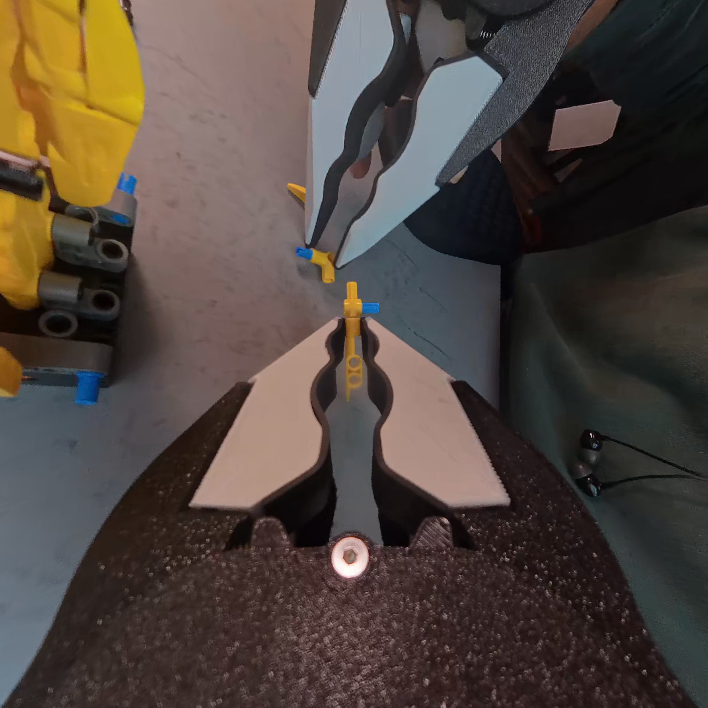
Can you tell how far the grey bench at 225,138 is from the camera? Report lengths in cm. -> 16 cm.
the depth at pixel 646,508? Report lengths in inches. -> 7 in.
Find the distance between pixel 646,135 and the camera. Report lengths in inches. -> 12 in.
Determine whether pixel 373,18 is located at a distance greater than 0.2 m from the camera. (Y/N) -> N.
